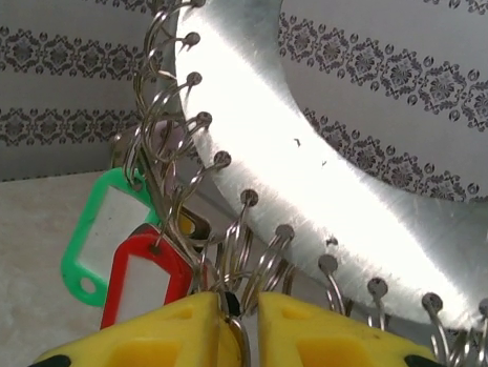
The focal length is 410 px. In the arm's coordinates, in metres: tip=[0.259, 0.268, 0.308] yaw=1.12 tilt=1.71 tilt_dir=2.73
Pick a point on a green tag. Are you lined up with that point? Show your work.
Green tag: at (117, 208)
Where the gripper would land, going straight down: below the image
Error right in the image ≈ -0.037 m
Error up in the image ≈ 0.029 m
Image right, in the arm's axes = (cos(yaw), sin(yaw)) = (cos(1.12), sin(1.12)) = (0.436, 0.900)
Image up, in the arm's axes = (-sin(yaw), cos(yaw)) = (-0.900, 0.436)
Move = error right * image right + error up * image up = -0.037 * (0.436, 0.900) + 0.029 * (-0.900, 0.436) = (-0.042, -0.021) m
New position = tip + move = (0.259, 0.268) + (-0.042, -0.021) = (0.217, 0.247) m
Distance to move = sqrt((-0.042)^2 + (-0.021)^2) = 0.047 m
Lined up (within 0.02 m)? 0.047 >= 0.02, so no
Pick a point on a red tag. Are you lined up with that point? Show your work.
Red tag: at (145, 245)
Where the gripper would land, going straight down: below the image
Error right in the image ≈ -0.026 m
Error up in the image ≈ 0.021 m
Image right, in the arm's axes = (cos(yaw), sin(yaw)) = (cos(1.12), sin(1.12)) = (0.436, 0.900)
Image up, in the arm's axes = (-sin(yaw), cos(yaw)) = (-0.900, 0.436)
Move = error right * image right + error up * image up = -0.026 * (0.436, 0.900) + 0.021 * (-0.900, 0.436) = (-0.030, -0.014) m
New position = tip + move = (0.259, 0.268) + (-0.030, -0.014) = (0.229, 0.254) m
Distance to move = sqrt((-0.030)^2 + (-0.014)^2) = 0.033 m
Lined up (within 0.02 m)? 0.033 >= 0.02, so no
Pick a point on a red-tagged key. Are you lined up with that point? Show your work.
Red-tagged key: at (149, 271)
Where the gripper would land, going straight down: below the image
Error right in the image ≈ -0.023 m
Error up in the image ≈ 0.020 m
Image right, in the arm's axes = (cos(yaw), sin(yaw)) = (cos(1.12), sin(1.12)) = (0.436, 0.900)
Image up, in the arm's axes = (-sin(yaw), cos(yaw)) = (-0.900, 0.436)
Move = error right * image right + error up * image up = -0.023 * (0.436, 0.900) + 0.020 * (-0.900, 0.436) = (-0.028, -0.012) m
New position = tip + move = (0.259, 0.268) + (-0.028, -0.012) = (0.231, 0.256) m
Distance to move = sqrt((-0.028)^2 + (-0.012)^2) = 0.030 m
Lined up (within 0.02 m)? 0.030 >= 0.02, so no
